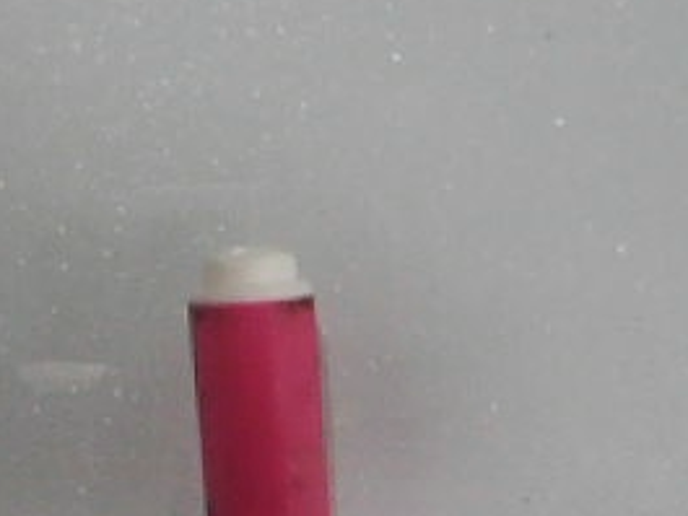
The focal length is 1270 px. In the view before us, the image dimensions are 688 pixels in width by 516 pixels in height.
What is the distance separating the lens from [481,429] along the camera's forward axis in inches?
6.58

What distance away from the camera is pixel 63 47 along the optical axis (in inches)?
6.52

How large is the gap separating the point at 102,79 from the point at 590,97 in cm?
6.3

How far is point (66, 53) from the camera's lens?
0.166 m

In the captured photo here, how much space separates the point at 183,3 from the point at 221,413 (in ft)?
0.175

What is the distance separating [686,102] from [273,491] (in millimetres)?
73

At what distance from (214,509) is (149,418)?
1.6 centimetres

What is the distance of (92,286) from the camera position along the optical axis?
0.165m

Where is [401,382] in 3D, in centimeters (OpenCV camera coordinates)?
(0.8, 1.6, 16.7)

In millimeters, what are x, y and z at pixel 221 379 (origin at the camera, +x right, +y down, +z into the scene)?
(-15, 15, 155)

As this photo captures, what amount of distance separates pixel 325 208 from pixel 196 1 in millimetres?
31

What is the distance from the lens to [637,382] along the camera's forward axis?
168 millimetres

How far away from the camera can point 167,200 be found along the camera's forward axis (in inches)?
6.53

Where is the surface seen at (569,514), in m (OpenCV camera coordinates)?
(0.030, 0.034, 0.167)

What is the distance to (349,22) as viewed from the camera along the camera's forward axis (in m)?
0.167

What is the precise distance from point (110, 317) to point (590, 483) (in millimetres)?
67

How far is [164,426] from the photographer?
0.166 m

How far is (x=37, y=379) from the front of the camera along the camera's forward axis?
0.165m
